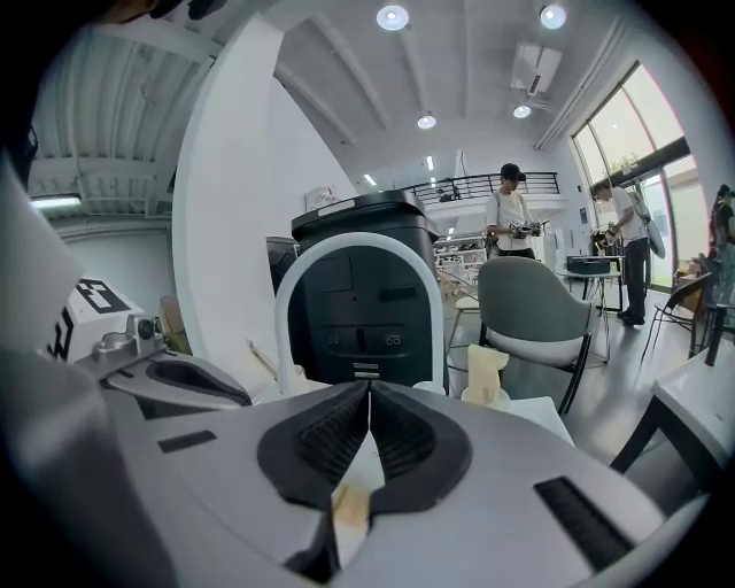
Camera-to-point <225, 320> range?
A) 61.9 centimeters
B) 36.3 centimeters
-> B
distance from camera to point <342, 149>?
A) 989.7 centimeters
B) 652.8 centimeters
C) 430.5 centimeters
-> C
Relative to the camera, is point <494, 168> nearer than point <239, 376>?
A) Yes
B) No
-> B
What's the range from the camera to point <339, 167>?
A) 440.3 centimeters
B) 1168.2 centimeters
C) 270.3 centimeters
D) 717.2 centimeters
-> C
